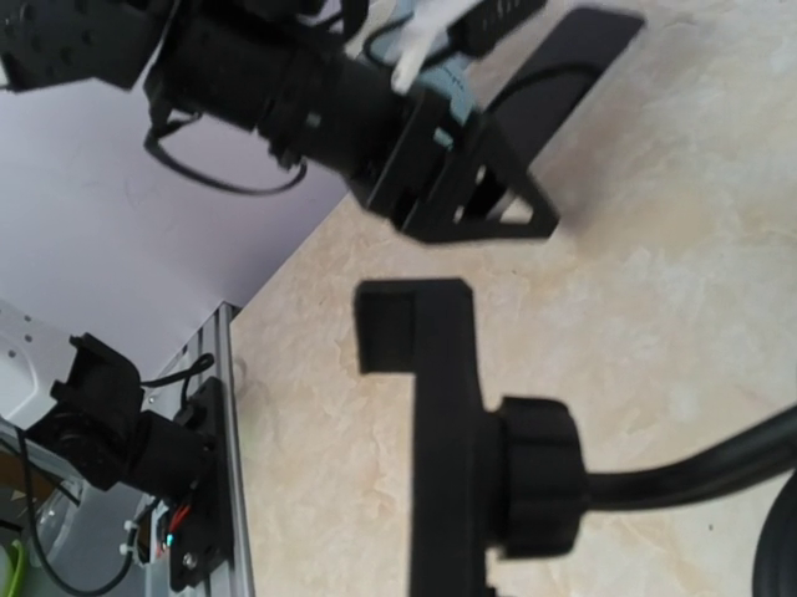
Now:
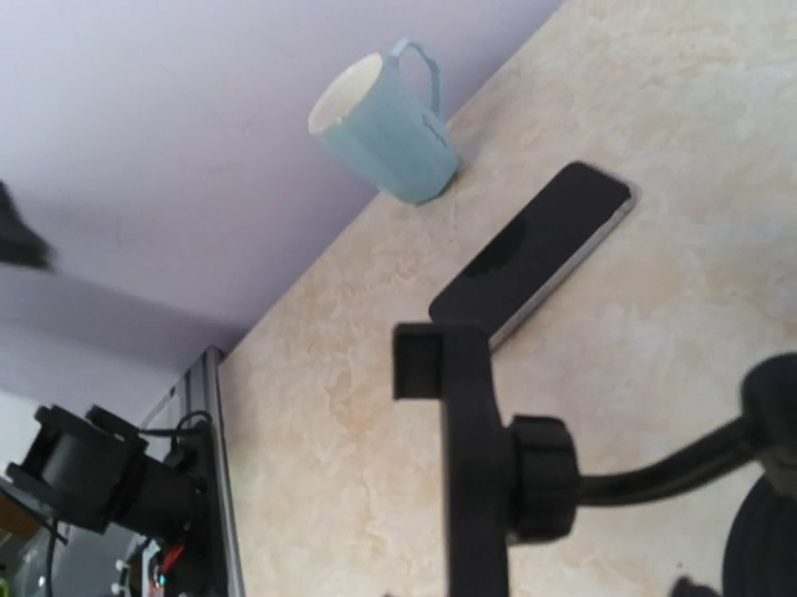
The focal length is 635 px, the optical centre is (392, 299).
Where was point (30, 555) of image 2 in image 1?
[45, 517]
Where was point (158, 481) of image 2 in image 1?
[166, 439]
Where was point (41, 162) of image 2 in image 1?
[47, 114]
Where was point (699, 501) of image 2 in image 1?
hidden
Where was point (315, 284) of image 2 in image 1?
[329, 236]
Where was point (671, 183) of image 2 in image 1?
[702, 120]
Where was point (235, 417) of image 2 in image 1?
[246, 373]
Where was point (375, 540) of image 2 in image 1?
[384, 498]
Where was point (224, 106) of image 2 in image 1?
hidden
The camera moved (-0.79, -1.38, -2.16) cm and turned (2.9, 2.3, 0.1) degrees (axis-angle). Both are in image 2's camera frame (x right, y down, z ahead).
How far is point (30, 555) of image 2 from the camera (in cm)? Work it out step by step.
Same point in image 1: (45, 517)
Lens distortion: too large to triangulate
Depth by eye ≈ 72.8 cm
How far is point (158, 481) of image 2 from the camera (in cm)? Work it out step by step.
Same point in image 1: (166, 439)
Lens distortion: too large to triangulate
Depth by eye ≈ 47.5 cm
